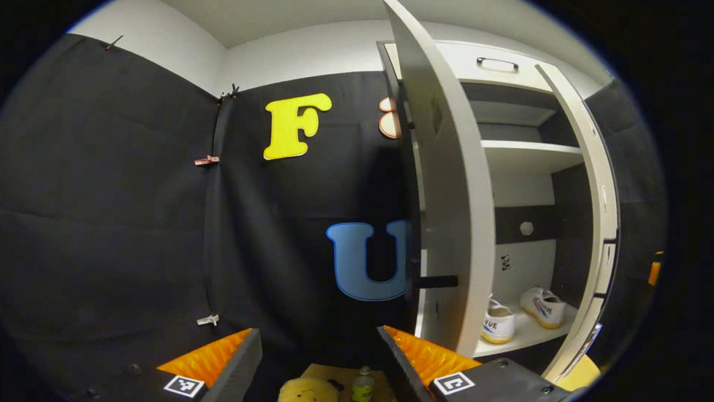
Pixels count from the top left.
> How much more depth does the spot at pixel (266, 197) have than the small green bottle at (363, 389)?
15.0 inches
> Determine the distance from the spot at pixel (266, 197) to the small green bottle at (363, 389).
33.1 inches
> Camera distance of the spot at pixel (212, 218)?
29.8 inches
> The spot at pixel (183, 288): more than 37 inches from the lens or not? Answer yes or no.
no
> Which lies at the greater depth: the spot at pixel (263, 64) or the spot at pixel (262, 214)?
the spot at pixel (263, 64)
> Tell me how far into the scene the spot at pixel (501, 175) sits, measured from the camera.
23.5 inches
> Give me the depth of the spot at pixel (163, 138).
23.2 inches
